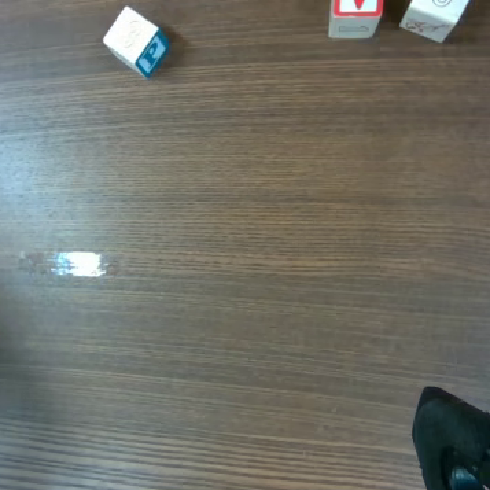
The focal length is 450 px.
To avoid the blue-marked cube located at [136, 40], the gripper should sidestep right.
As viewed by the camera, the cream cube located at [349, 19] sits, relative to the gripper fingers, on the right.
